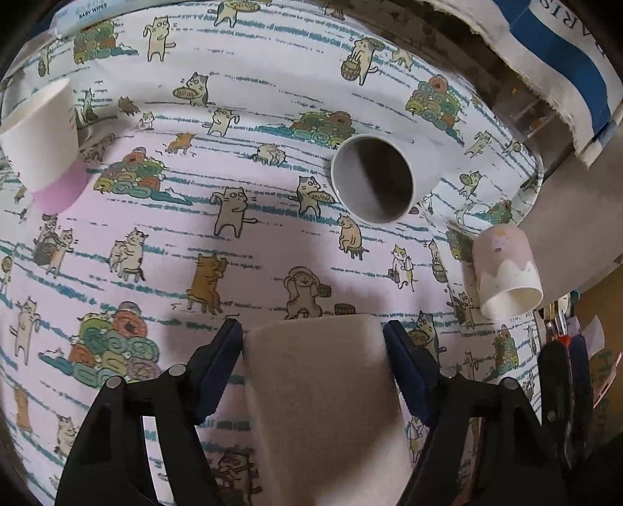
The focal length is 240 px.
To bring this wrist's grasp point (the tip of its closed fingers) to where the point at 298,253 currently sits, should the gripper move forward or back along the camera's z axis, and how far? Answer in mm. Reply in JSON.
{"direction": "forward", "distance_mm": 52}

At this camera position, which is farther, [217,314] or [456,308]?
[456,308]

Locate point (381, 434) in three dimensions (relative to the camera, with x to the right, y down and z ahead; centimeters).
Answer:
(2.8, 7.0, 7.4)

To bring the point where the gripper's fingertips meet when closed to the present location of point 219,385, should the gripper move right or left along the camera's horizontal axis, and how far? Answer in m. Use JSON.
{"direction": "left", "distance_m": 0.034}

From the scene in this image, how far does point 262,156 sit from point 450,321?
244mm

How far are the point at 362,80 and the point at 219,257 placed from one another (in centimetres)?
20.7

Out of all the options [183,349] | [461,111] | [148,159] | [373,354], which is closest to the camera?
[373,354]

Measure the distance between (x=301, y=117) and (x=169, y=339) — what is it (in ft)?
0.789

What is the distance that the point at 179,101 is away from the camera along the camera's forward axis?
182 mm

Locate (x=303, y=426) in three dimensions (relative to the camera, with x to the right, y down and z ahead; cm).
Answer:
(-0.2, 6.3, 7.4)

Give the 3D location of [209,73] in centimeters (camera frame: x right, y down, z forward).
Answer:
(-9.5, -17.6, 16.0)

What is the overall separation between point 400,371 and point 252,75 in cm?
25.1

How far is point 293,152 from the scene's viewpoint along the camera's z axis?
23.6cm

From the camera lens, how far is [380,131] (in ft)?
0.765

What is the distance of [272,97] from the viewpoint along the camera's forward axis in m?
0.195

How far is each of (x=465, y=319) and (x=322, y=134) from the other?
0.849 ft

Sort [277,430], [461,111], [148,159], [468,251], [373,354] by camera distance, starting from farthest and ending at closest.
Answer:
[468,251], [461,111], [148,159], [373,354], [277,430]

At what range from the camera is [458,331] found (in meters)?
0.190

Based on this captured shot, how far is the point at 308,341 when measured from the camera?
0.094m

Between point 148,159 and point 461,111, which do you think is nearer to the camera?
point 148,159

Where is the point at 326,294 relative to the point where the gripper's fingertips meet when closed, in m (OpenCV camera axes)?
(0.013, -0.009, 0.042)

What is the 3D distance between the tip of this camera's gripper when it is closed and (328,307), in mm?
40

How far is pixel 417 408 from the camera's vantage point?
6.8cm

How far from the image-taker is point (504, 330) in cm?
22.8

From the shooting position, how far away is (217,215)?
0.175 metres

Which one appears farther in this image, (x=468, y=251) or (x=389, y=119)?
(x=468, y=251)

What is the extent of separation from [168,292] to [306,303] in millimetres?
95
